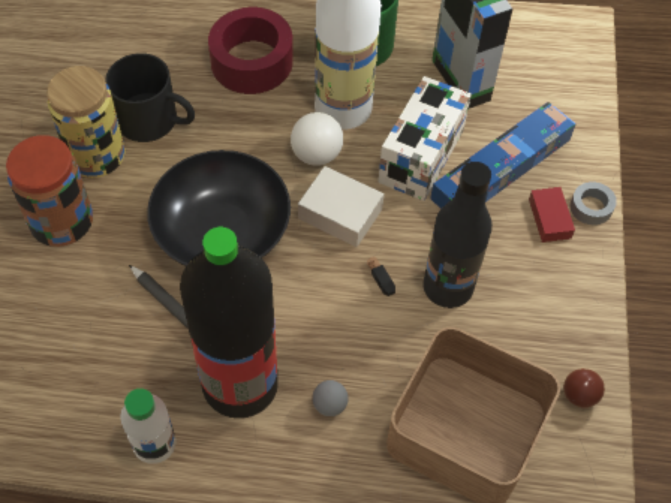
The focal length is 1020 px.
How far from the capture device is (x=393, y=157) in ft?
4.112

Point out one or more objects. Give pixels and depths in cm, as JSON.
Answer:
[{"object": "bottle", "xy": [460, 240], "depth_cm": 109.8}, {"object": "mug", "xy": [144, 84], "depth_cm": 135.9}, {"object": "ball", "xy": [330, 398], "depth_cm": 111.8}, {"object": "box", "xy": [340, 205], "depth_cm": 125.0}]

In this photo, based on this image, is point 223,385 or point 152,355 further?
point 152,355

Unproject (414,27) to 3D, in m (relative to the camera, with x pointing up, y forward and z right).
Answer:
(0.311, 1.447, 0.108)

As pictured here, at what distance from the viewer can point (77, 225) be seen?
1228mm

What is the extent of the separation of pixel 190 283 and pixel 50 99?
39.0 cm

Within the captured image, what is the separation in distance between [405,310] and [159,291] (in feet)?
0.957

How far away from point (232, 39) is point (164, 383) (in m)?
0.513

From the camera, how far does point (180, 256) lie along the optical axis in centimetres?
122.4

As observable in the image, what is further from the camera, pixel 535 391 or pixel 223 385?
pixel 535 391

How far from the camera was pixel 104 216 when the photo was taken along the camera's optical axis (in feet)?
4.189

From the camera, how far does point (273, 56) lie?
1354 mm

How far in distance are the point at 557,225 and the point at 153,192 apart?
490 mm

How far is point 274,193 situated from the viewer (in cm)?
126.8

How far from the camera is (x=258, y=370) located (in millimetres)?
1052

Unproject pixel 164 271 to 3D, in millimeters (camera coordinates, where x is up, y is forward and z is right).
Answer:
(-25, 1238, -210)

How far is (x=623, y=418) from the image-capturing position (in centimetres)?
115.8
